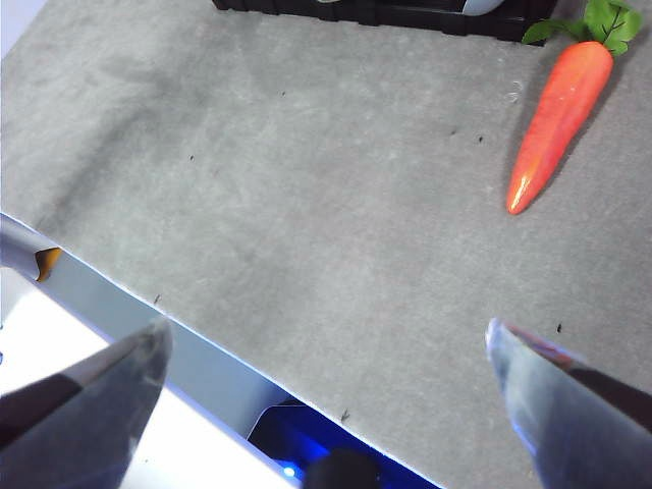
[request] By how much, and which way, is the carrot at pixel (609, 24) off to the side of the gripper, in cm? Format: JSON Count right as positive.
[reply] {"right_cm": 21.0}
[request] If the hand keeps moving straight where it points, how far until the fingertips are level with the carrot at pixel (609, 24), in cm? Format: JSON
[reply] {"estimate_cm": 26.9}
